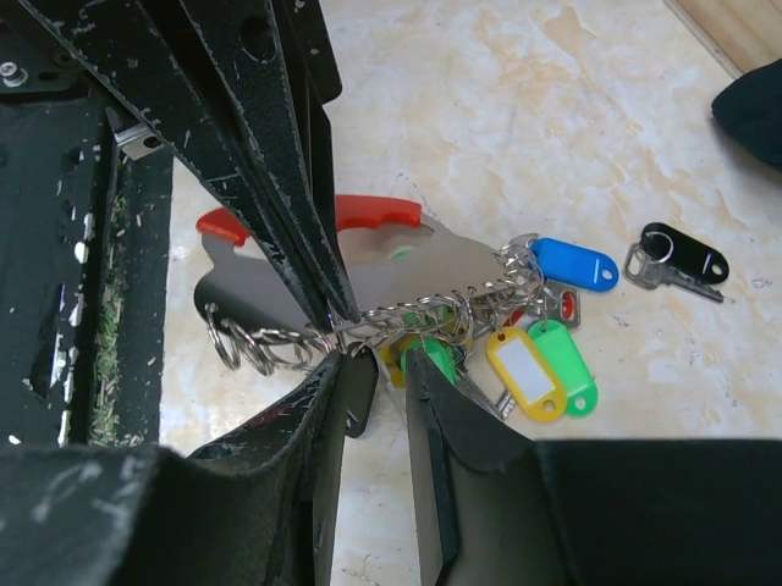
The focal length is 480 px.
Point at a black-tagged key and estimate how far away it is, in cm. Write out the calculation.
Pixel: (668, 247)
Opposite edges: (641, 234), (728, 273)
Span in the image = sqrt((728 - 641)^2 + (273 - 234)^2) = 95 px
True span ≈ 4.9 cm
Depth = focal length * true span / span in the image = 480 * 4.9 / 95 = 24.8 cm
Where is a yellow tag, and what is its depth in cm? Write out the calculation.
Pixel: (535, 387)
Opposite edges: (497, 332), (556, 417)
Span in the image = sqrt((556 - 497)^2 + (417 - 332)^2) = 103 px
True span ≈ 4.8 cm
Depth = focal length * true span / span in the image = 480 * 4.8 / 103 = 22.4 cm
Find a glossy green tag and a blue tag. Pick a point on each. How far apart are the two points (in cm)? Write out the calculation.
Glossy green tag: pixel (552, 338), depth ≈ 23.3 cm
Blue tag: pixel (568, 263), depth ≈ 24.4 cm
Difference in the image plane ≈ 3.9 cm
Depth difference = 24.4 - 23.3 = 1.1 cm
Distance = sqrt(difference in the image plane^2 + depth difference^2) = sqrt(3.9^2 + 1.1^2) = 4.1 cm
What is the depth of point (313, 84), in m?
0.159
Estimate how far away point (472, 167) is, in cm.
26.9
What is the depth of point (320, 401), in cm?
10.1
